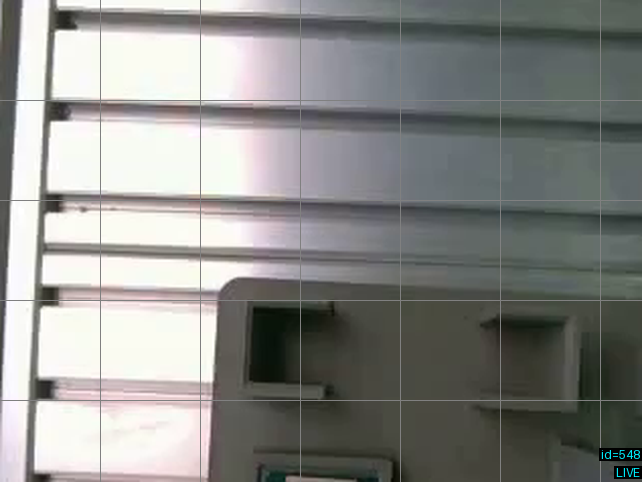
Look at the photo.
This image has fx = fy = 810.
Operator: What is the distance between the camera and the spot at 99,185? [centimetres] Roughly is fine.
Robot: 35 cm
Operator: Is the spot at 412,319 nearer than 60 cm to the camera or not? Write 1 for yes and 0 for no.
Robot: 1
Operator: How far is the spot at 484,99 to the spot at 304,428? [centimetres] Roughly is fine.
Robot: 16 cm
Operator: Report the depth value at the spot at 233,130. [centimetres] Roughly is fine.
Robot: 35 cm
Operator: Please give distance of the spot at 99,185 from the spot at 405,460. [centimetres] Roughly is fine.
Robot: 17 cm
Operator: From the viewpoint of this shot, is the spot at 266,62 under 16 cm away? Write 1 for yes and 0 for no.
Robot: 0
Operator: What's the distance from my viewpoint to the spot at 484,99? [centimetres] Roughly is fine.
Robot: 35 cm
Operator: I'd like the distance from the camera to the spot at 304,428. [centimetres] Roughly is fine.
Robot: 33 cm
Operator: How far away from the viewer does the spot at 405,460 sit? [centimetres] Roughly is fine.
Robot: 32 cm
